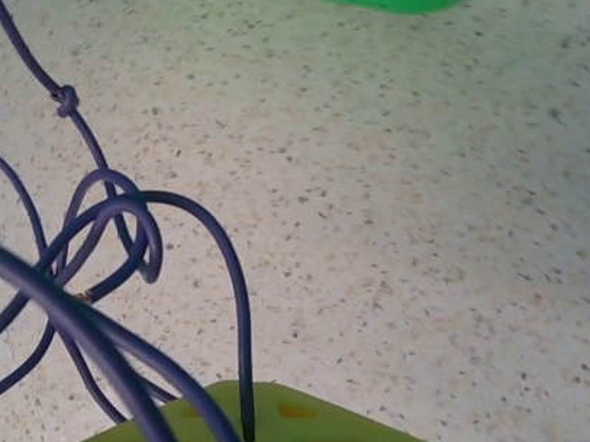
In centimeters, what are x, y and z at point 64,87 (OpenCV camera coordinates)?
(-12.7, -7.3, 29.9)

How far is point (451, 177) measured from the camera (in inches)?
9.70

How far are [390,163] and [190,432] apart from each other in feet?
0.648

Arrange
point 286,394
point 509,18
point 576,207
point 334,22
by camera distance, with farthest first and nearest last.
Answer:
point 334,22
point 509,18
point 576,207
point 286,394

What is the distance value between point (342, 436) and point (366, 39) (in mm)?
228

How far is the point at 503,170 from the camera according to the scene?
0.241 metres

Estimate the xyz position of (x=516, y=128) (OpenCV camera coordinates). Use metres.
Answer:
(0.092, -0.039, 0.243)

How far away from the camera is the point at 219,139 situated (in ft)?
0.921

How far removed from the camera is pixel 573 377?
0.725 feet

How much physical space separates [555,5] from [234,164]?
6.20 inches

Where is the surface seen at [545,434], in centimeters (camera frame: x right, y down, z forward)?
(9.2, 7.8, 22.0)

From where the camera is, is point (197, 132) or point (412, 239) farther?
point (197, 132)

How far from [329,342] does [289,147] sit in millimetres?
92

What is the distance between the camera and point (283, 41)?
28.1 cm

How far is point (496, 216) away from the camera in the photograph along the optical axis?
239mm

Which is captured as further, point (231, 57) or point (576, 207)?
point (231, 57)

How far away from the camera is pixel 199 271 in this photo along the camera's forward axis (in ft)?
0.886

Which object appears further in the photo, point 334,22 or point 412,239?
point 334,22

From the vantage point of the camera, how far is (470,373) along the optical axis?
0.756 ft

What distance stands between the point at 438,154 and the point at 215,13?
5.51 inches

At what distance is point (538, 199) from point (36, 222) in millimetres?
247

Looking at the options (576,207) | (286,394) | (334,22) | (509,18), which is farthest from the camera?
(334,22)

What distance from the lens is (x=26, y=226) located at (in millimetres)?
304
